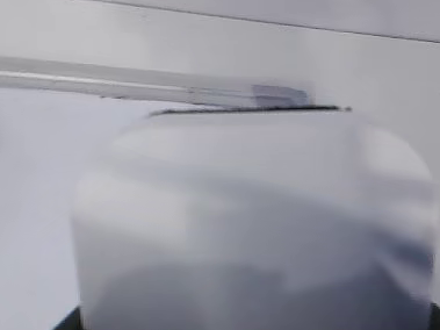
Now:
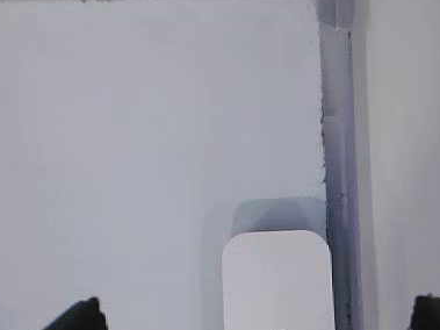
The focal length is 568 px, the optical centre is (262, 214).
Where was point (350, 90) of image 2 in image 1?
hidden
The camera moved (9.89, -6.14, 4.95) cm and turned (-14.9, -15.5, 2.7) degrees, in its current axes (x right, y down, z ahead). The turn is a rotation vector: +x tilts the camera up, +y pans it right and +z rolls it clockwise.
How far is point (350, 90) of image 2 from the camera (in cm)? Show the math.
In image 1: hidden, so can't triangulate
Depth by eye: about 35.6 cm
